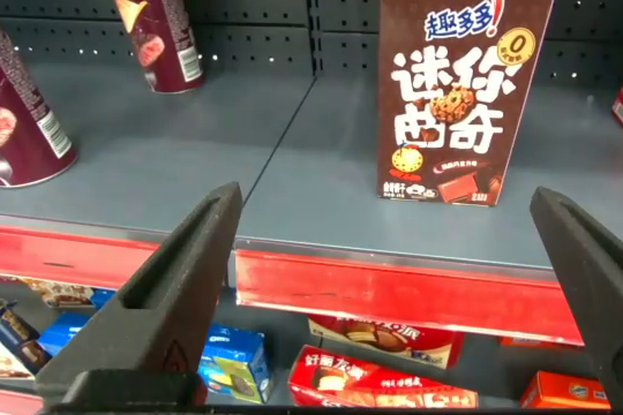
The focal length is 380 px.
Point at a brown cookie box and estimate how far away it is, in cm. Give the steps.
Position in the image: (458, 98)
Edge pixels: (380, 98), (524, 102)
Apparent size = sqrt((524 - 380)**2 + (102 - 98)**2) = 144 px
Actual size ~ 8.3 cm
Distance = focal length * actual size / apparent size = 380 * 8.3 / 144 = 21.9 cm
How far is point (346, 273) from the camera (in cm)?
24.2
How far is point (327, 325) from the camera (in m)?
0.598
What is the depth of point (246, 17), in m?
0.422
